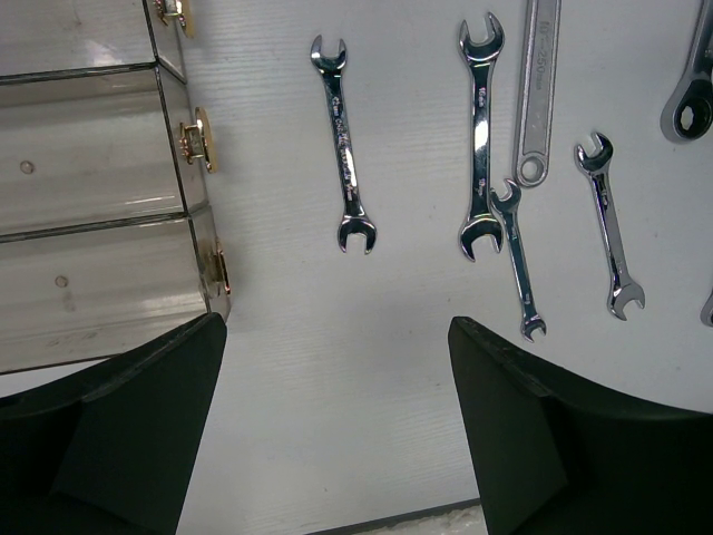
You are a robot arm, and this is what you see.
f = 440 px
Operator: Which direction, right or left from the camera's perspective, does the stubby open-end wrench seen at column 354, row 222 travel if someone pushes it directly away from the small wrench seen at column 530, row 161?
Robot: left
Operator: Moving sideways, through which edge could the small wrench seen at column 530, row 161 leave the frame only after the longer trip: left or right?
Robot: left
